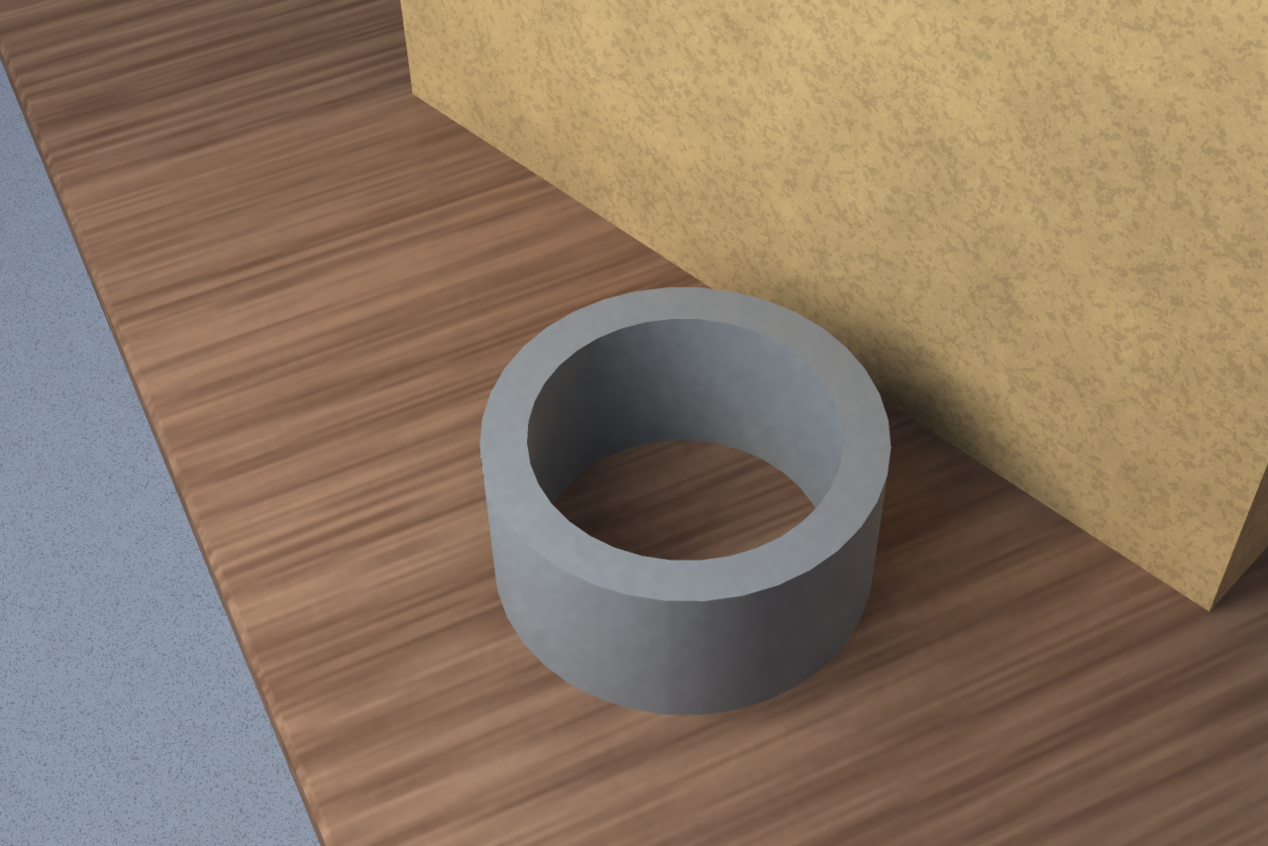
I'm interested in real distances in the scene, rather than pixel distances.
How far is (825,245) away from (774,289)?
3.3 centimetres

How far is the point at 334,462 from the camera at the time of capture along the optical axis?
499 millimetres

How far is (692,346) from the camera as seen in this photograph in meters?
0.473

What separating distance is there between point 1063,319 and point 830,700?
0.108 m

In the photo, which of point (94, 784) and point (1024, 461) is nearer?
point (1024, 461)

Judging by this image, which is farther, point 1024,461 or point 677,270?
point 677,270

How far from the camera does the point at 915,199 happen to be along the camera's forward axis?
1.485ft

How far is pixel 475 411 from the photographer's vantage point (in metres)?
0.510

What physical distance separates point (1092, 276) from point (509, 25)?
0.652 feet

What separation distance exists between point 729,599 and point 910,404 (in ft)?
0.382

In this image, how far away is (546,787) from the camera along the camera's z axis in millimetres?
433

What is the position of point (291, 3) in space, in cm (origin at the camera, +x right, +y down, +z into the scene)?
(-11.8, -14.5, 63.2)

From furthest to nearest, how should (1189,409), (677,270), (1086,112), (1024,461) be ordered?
(677,270), (1024,461), (1189,409), (1086,112)

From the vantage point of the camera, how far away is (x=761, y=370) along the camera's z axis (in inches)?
18.57

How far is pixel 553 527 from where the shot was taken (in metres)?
0.423

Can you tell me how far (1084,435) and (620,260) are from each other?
15.6 cm

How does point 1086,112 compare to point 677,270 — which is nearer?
point 1086,112

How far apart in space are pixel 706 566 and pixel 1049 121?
4.92 inches

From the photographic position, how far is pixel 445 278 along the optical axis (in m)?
0.544

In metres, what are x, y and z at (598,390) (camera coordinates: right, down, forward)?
(-0.009, -0.008, 0.476)

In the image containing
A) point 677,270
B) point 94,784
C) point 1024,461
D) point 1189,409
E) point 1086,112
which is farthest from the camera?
point 94,784

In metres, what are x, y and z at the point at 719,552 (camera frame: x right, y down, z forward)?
(0.022, 0.034, 0.477)

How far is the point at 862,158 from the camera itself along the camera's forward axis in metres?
0.458
